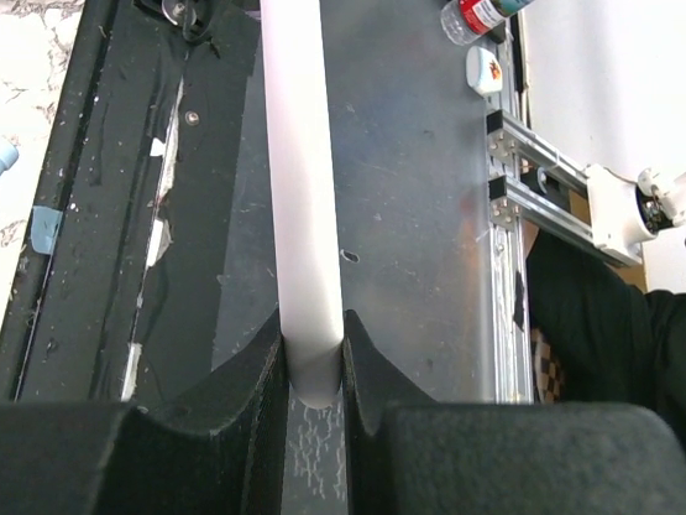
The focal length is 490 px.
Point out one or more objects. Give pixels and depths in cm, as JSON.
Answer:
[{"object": "toothbrush handle", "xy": [307, 178], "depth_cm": 11.2}]

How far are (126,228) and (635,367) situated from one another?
35.58 inches

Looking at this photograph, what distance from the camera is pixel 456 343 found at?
581 millimetres

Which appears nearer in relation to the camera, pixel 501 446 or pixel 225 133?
pixel 501 446

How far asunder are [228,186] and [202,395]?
14.08 inches

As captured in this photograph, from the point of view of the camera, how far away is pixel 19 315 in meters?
0.306

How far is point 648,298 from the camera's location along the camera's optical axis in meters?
0.952

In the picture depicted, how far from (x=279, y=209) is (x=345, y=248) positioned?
1.255ft

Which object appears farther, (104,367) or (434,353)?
(434,353)

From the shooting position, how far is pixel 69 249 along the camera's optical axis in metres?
0.334

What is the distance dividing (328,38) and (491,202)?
317 millimetres

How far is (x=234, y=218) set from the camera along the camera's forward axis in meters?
0.419

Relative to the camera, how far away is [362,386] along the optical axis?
0.087 m

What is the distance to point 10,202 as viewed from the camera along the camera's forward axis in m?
0.314

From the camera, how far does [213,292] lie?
15.43 inches

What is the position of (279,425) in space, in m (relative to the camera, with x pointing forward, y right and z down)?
(0.106, -0.014, 0.037)

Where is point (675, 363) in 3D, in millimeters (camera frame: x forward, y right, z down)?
(846, 584, 186)

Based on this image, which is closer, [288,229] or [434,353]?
[288,229]
